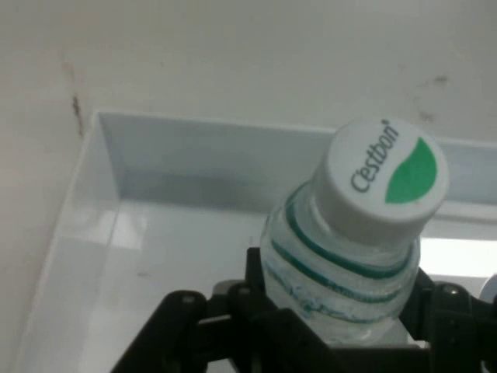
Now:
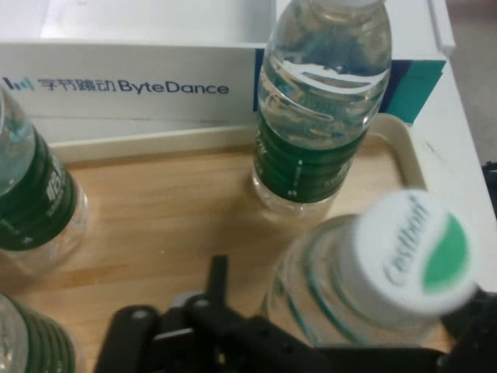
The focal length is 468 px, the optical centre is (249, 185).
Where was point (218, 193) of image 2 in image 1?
out of view
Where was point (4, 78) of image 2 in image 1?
out of view
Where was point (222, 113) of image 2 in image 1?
out of view
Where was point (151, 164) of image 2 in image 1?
out of view
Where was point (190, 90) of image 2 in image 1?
out of view
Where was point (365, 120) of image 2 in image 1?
out of view
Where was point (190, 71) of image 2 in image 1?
out of view
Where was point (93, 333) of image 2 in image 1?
out of view
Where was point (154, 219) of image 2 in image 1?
out of view
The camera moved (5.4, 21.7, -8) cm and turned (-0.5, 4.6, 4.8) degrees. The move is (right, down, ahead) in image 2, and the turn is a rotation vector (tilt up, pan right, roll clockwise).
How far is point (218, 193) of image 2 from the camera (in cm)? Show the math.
Same point in image 1: out of view, so can't triangulate
Depth ~ 32.2 cm
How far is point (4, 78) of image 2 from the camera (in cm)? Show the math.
Same point in image 1: out of view, so can't triangulate
Depth ~ 30.8 cm
